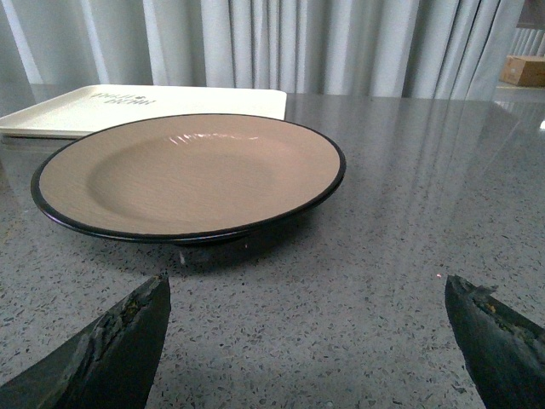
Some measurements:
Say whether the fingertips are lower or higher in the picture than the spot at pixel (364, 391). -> In the picture, the fingertips appear higher than the spot at pixel (364, 391).
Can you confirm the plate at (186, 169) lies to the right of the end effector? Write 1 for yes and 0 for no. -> 0
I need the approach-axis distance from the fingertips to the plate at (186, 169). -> Estimated 20.4 centimetres.
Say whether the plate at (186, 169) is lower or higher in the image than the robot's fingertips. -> The plate at (186, 169) is higher in the image.
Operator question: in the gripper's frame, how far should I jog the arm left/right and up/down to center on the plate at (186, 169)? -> Go 8.5 centimetres left and 5.2 centimetres down.
